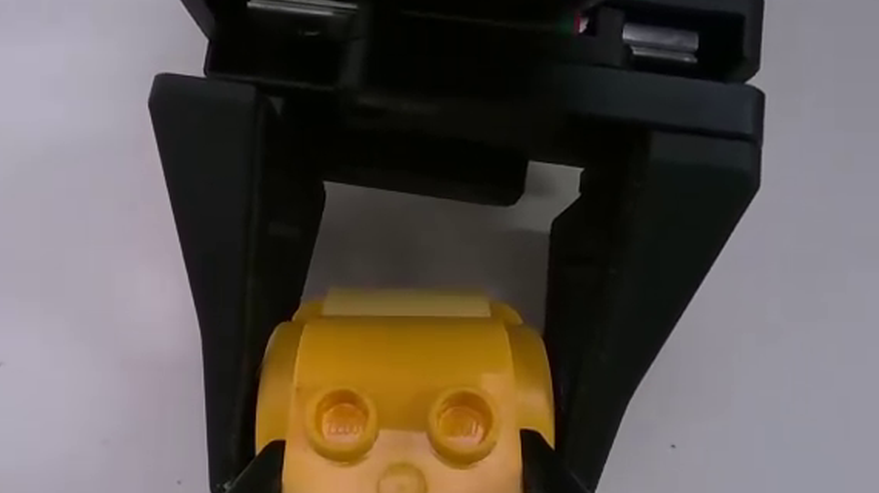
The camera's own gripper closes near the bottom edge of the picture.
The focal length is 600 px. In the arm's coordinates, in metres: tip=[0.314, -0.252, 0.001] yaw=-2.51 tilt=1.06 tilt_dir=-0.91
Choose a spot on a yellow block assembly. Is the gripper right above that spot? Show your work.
Yellow block assembly: pixel (401, 489)
Where the gripper would land: (401, 472)
Offset right in the picture: about 0.000 m
Offset up in the picture: about -0.006 m
Picture right, in the arm's axes = (cos(yaw), sin(yaw)) = (cos(-2.51), sin(-2.51)) = (-0.807, -0.590)
Picture up, in the arm's axes = (-sin(yaw), cos(yaw)) = (0.590, -0.807)
Move = offset right * picture right + offset up * picture up = 0.000 * (-0.807, -0.590) + (-0.006) * (0.590, -0.807) = (-0.004, 0.005) m
Target = tip + move = (0.314, -0.252) + (-0.004, 0.005) = (0.310, -0.247) m
Distance to move = sqrt((-0.004)^2 + 0.005^2) = 0.006 m
Lined up (within 0.02 m)? 0.006 < 0.02, so yes
